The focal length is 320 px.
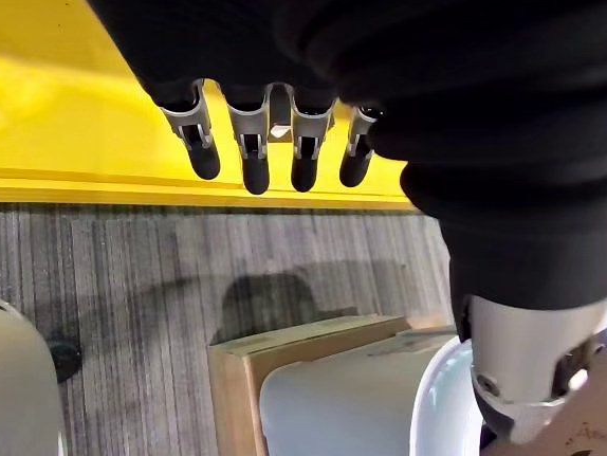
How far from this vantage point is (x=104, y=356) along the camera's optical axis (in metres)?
0.507

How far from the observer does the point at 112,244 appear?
0.545 metres

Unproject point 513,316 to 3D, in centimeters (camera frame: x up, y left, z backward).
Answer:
(-2.2, -5.1, -7.6)

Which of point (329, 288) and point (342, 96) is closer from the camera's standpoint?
point (342, 96)

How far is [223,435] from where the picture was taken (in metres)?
0.557

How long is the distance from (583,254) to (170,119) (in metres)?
0.137

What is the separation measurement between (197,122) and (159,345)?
50.9 cm

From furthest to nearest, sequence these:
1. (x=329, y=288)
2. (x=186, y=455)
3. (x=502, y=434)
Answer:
(x=329, y=288), (x=186, y=455), (x=502, y=434)

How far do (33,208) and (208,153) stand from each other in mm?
502

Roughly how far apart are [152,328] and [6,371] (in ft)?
1.399

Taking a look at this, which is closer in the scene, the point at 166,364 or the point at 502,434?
the point at 502,434

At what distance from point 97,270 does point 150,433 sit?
0.879 feet

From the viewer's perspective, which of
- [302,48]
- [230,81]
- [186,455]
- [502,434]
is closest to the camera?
[302,48]

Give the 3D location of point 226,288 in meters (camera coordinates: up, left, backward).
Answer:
(-0.115, 0.145, -0.615)

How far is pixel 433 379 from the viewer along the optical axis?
0.489 ft

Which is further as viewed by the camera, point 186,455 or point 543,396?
point 186,455

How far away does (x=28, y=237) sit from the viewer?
19.48 inches

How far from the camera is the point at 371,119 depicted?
0.127 m

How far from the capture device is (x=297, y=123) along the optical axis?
143 mm

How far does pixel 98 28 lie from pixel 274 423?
1.713 ft

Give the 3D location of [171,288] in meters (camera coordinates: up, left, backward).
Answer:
(-0.106, 0.229, -0.572)

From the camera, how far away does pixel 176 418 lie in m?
0.532

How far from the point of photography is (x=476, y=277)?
74mm
